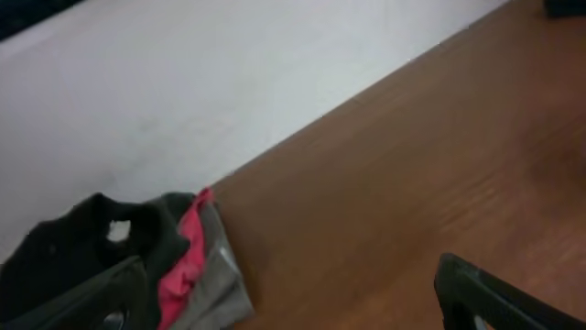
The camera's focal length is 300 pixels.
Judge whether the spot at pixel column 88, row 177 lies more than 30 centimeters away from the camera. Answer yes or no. yes
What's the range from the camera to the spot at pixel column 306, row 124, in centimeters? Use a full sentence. The distance from the camera to the spot at pixel column 306, row 124 is 66 centimeters.
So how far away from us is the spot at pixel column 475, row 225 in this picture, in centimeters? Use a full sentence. The spot at pixel column 475, row 225 has a depth from the camera of 28 centimeters.
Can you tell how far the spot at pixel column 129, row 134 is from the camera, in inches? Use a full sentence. The range from the camera to the spot at pixel column 129, row 134 is 21 inches.
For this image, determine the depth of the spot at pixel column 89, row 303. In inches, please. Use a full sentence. The range from the camera to the spot at pixel column 89, row 303 is 3 inches.
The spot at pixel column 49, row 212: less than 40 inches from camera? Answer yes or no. yes
